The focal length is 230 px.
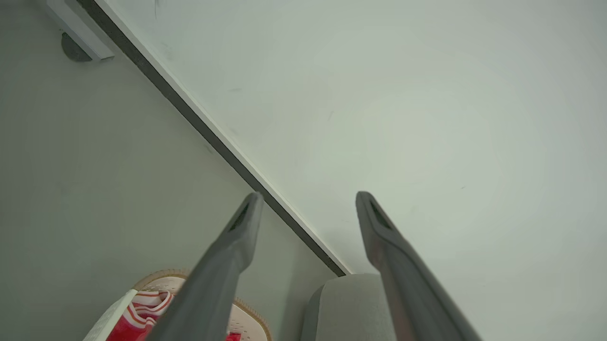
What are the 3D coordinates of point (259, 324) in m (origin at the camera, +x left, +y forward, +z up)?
(0.086, 0.441, -0.281)

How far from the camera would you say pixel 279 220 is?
87.7 centimetres

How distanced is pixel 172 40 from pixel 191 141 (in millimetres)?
270

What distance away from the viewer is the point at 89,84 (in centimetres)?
50.7

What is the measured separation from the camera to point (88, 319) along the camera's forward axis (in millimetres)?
351

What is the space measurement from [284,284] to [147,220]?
1.494 ft

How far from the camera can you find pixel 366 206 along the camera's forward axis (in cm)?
9.2

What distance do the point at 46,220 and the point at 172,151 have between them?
30.5cm

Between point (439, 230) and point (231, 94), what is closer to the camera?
point (231, 94)

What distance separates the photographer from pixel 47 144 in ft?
1.312

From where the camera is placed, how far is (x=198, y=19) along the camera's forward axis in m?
0.550

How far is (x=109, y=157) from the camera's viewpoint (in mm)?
482

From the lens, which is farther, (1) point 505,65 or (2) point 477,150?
(2) point 477,150

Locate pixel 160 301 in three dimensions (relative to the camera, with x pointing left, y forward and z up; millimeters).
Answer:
(228, 360, -194)

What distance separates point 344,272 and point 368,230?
1006 mm

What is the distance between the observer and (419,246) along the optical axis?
869 mm

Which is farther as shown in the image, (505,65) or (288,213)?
(288,213)
